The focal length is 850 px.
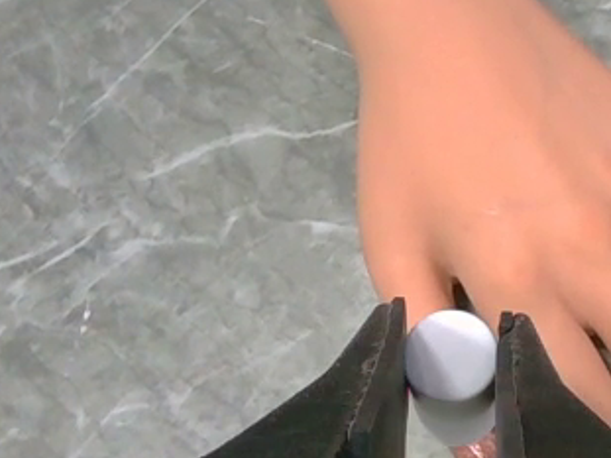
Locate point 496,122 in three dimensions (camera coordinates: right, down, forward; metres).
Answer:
(0.046, -0.026, 0.204)

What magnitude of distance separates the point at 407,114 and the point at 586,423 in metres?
0.14

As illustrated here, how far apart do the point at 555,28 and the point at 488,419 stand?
0.11 m

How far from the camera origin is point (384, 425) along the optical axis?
4.11 inches

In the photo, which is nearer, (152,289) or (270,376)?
(270,376)

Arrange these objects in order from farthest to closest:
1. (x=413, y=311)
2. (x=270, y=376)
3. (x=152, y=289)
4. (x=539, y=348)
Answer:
1. (x=152, y=289)
2. (x=270, y=376)
3. (x=413, y=311)
4. (x=539, y=348)

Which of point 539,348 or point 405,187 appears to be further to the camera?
point 405,187

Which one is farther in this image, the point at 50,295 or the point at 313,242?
the point at 50,295

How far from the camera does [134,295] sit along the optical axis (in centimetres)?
27.0

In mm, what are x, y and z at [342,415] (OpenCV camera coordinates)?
(4, 21, 97)

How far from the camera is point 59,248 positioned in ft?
0.94

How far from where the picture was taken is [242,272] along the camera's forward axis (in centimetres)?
25.9

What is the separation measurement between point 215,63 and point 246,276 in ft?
0.24

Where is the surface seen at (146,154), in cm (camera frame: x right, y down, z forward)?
(-4.8, -2.4, 28.5)

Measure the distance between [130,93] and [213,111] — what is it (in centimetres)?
3.1

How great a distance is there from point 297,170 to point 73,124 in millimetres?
82

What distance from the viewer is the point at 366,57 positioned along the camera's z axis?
23.1cm

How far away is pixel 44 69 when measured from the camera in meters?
0.31

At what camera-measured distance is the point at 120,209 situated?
281 millimetres

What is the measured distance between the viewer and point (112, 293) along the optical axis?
273 mm

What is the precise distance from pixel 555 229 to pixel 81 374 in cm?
14.9

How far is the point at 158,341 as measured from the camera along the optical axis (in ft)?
0.86

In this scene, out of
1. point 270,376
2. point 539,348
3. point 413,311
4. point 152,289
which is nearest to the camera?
point 539,348
